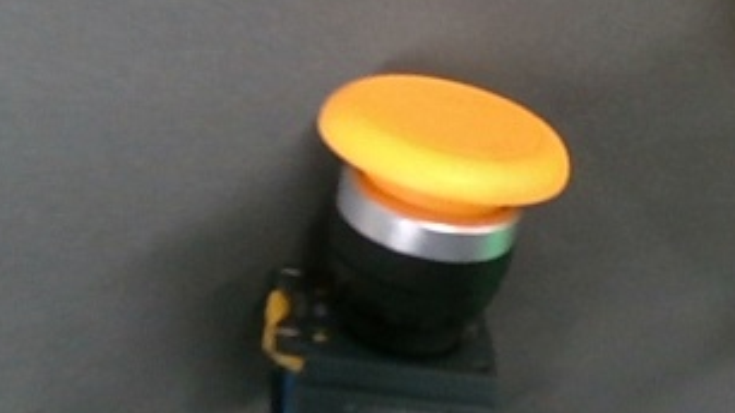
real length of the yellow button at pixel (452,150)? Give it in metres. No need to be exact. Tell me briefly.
It's about 0.04 meters long.
